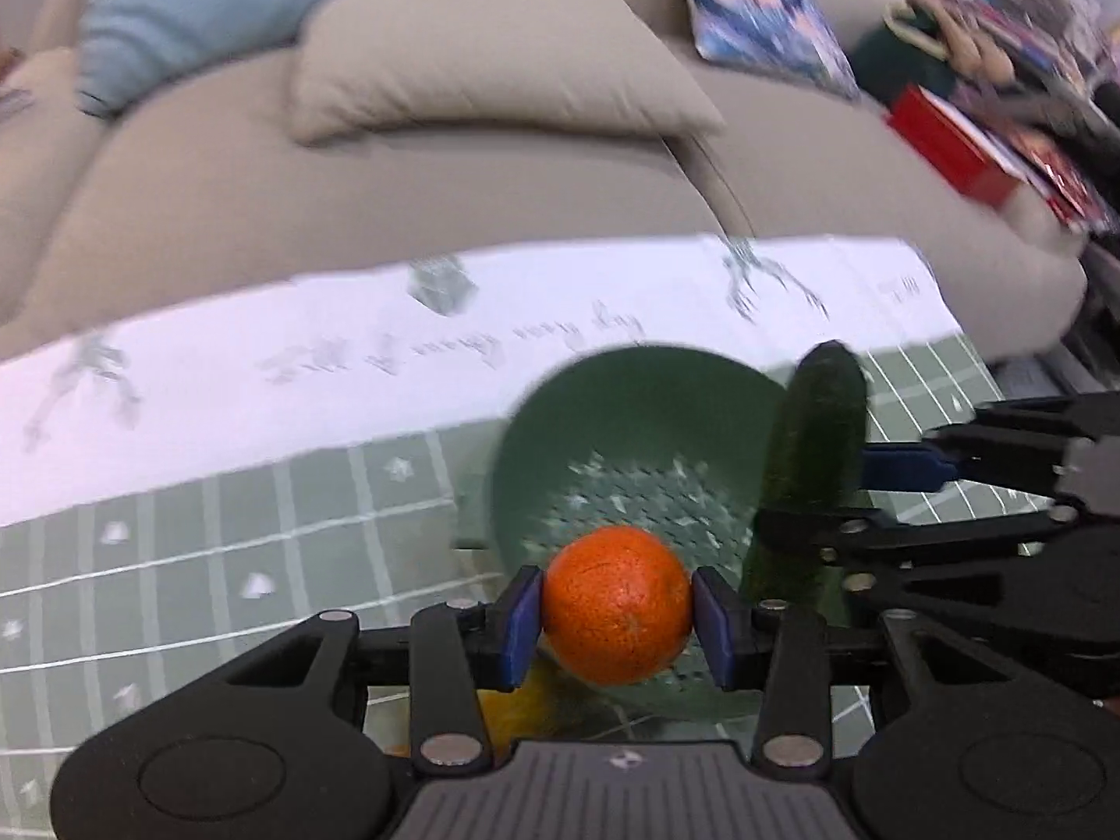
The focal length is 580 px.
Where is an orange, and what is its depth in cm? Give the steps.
Position in the image: (614, 588)
Edges: (616, 526), (616, 685)
Size in the image = 685 - 526 = 159 px
True size: about 4.0 cm
Depth = focal length * true size / size in the image = 580 * 4.0 / 159 = 14.6 cm
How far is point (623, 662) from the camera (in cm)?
13.0
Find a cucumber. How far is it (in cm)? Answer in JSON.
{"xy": [818, 433], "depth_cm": 18.0}
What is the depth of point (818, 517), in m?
0.173
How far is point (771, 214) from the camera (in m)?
0.598
